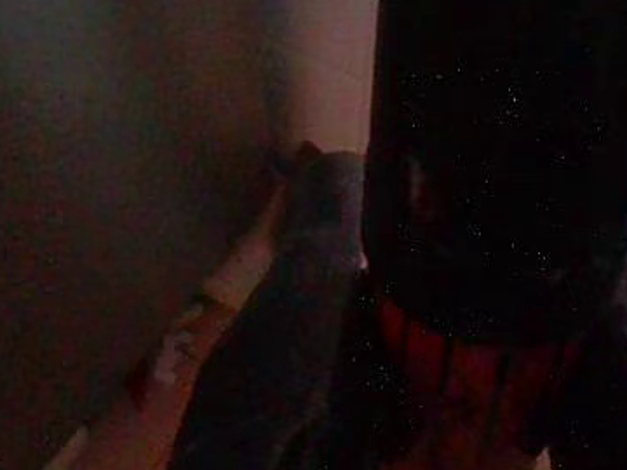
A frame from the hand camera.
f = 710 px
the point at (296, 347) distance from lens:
6.4 cm
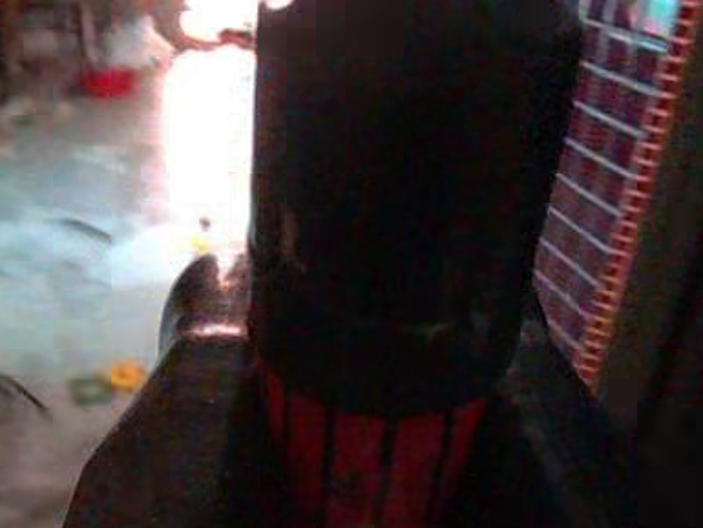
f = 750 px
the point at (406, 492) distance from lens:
6.8 cm
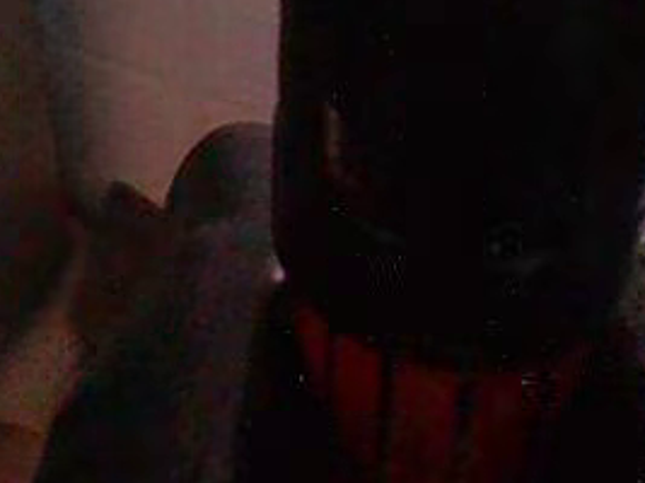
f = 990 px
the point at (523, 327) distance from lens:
6.4 cm
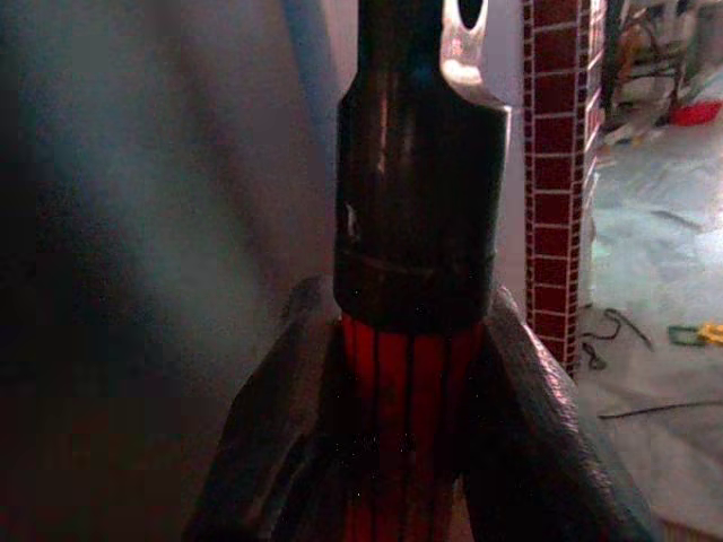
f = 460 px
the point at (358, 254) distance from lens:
6.1 cm
